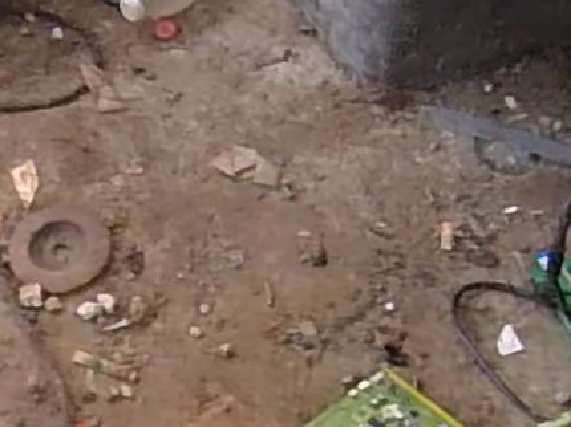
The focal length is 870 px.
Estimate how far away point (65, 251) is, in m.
0.841
